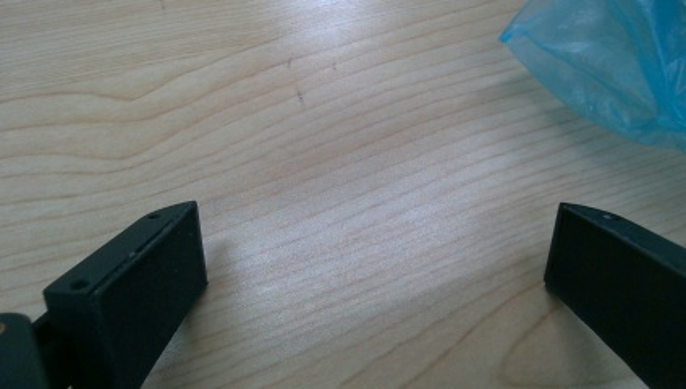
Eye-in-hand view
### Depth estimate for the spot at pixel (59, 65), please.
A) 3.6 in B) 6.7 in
B) 6.7 in

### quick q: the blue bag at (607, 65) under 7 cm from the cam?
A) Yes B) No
B) No

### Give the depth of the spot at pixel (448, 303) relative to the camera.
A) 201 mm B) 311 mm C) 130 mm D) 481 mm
C) 130 mm

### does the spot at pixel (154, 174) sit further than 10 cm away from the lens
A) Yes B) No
A) Yes

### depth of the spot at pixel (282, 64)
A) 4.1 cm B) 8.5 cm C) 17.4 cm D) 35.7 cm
C) 17.4 cm

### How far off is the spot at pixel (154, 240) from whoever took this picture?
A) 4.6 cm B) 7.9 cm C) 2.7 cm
B) 7.9 cm

